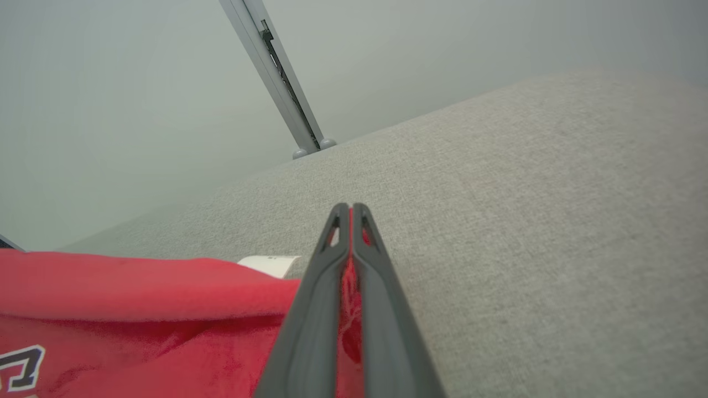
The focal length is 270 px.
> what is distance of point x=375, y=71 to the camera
around 21.8 in
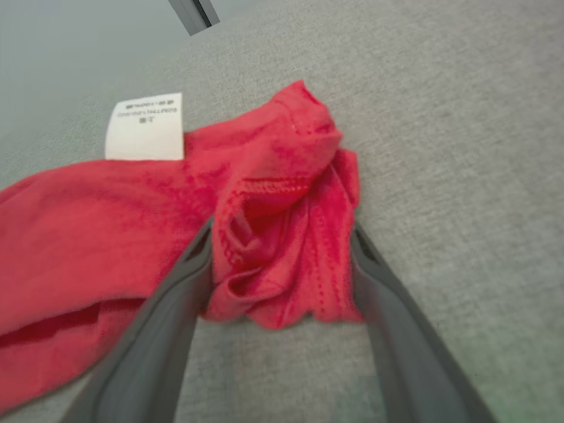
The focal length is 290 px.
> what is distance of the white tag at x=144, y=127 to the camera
around 4.5 in
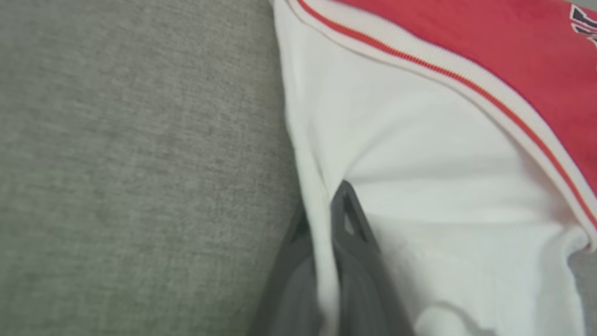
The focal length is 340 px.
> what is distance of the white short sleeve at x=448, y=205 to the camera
around 4.4 in
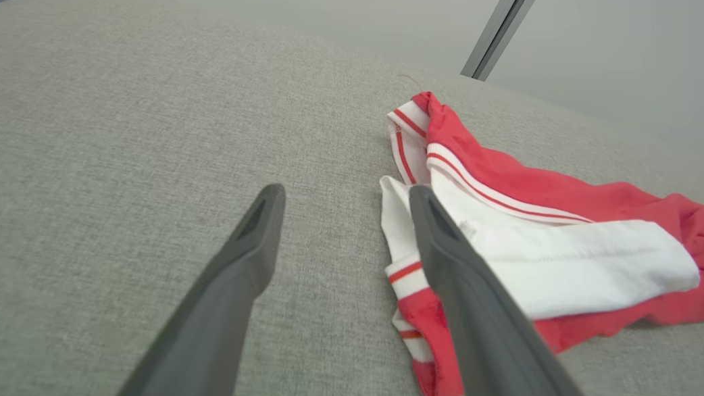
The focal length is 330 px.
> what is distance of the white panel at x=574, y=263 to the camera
around 6.8 in
